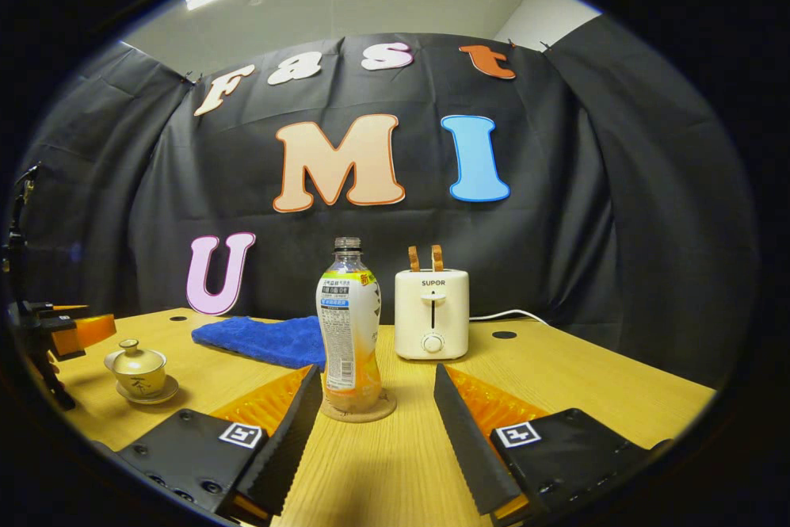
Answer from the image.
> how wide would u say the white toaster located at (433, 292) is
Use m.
0.131
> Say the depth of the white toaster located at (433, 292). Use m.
0.418
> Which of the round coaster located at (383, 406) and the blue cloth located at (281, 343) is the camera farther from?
blue cloth
